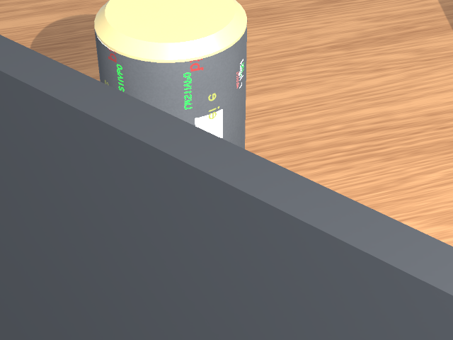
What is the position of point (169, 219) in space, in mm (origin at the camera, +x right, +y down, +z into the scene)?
(-12, 11, 187)

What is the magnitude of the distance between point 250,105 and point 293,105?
24 millimetres

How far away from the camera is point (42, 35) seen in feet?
1.784

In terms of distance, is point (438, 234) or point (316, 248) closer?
point (316, 248)

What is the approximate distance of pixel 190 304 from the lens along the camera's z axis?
20.0 centimetres

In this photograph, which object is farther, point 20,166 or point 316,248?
point 20,166

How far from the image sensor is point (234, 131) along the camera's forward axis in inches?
12.29

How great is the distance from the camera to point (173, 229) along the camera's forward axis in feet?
0.616

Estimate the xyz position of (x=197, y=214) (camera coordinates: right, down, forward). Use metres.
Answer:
(-0.006, 0.009, 0.179)

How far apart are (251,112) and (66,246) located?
0.877 ft

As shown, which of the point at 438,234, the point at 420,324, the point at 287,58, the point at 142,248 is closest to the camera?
the point at 420,324

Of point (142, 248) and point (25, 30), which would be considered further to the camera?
point (25, 30)

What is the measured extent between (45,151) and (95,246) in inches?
1.07

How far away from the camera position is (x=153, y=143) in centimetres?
17.7

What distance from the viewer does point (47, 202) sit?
0.713ft

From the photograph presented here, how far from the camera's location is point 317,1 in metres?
0.578

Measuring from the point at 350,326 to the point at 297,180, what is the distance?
0.030 metres

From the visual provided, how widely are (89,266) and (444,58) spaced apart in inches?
14.08

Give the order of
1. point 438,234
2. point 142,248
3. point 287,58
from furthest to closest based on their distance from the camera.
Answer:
point 287,58, point 438,234, point 142,248

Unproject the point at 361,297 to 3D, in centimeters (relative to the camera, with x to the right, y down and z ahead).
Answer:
(2.5, 2.4, 16.0)

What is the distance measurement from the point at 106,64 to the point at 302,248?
0.489 feet

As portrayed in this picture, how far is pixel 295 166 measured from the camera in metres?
0.442

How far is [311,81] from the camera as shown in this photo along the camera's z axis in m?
0.503
